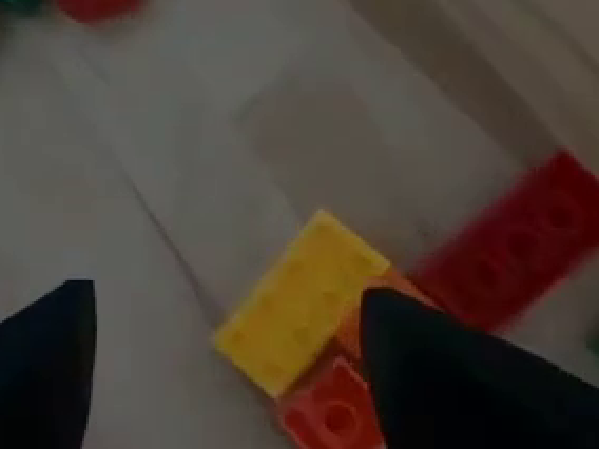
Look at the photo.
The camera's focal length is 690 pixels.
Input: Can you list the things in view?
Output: I can see yellow, orange and red toy bricks, bits of green at the edges, a pale wood-like surface and two dark gripper fingers.
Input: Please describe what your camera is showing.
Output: It's a dim view of colourful toy bricks on a pale, wood-like surface, with my dark gripper fingers reaching in from the bottom corners.
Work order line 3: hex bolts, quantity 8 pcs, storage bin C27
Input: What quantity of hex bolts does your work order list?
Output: 8 pcs
Input: The yellow brick located at (300, 300) is less than 40 centimetres from camera, true? Reply YES or NO.
Output: YES
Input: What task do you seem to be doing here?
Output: Handling or assembling toy bricks
Input: Using depth, how far is the spot at (93, 125) from the yellow brick located at (300, 300), in cm? Reply in plain English.
Output: Going straight from the spot at (93, 125) to the yellow brick located at (300, 300) covers 11.5 centimetres.
